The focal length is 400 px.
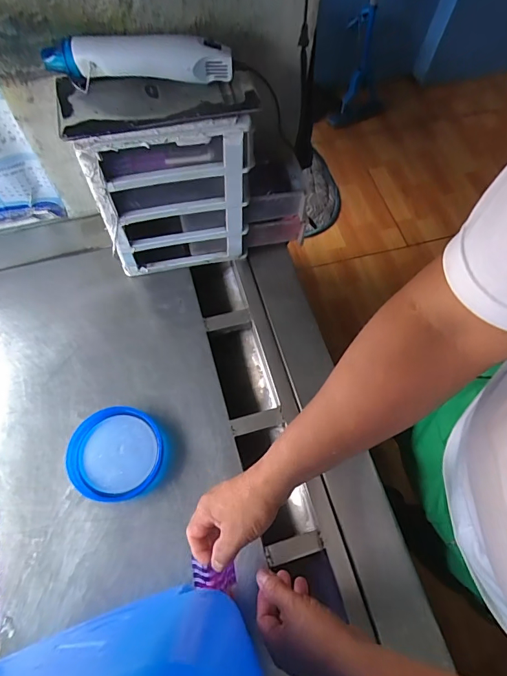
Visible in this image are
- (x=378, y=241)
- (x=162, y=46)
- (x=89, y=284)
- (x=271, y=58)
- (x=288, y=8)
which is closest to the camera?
(x=162, y=46)

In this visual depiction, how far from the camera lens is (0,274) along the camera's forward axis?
665mm

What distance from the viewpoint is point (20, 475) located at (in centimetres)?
53.7

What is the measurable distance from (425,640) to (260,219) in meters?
0.620

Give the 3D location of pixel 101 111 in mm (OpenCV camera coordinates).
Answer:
(-181, -270, 474)

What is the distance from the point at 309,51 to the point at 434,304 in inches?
18.12

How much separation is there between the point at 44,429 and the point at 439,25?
1841 mm

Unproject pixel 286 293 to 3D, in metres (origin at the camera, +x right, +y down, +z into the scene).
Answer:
(0.059, -0.078, 0.703)

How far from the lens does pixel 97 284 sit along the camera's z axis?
669 mm

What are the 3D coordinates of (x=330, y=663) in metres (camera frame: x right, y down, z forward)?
(0.067, 0.282, 0.345)

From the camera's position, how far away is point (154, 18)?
1.633ft

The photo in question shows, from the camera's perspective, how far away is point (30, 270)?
0.673 m

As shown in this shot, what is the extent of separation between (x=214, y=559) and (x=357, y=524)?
0.758 ft

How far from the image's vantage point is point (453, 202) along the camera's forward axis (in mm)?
1416

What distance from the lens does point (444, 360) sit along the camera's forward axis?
30.8cm

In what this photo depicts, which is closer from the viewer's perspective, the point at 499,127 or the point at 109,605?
the point at 109,605

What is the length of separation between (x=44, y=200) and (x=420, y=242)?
1.195 metres

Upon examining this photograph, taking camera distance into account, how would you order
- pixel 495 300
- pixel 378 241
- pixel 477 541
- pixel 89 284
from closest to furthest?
pixel 495 300, pixel 477 541, pixel 89 284, pixel 378 241

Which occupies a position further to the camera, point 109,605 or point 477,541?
point 109,605

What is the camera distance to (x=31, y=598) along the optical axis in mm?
484

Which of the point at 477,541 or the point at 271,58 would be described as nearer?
the point at 477,541

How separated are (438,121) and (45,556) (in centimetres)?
175.1

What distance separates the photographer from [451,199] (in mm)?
1421
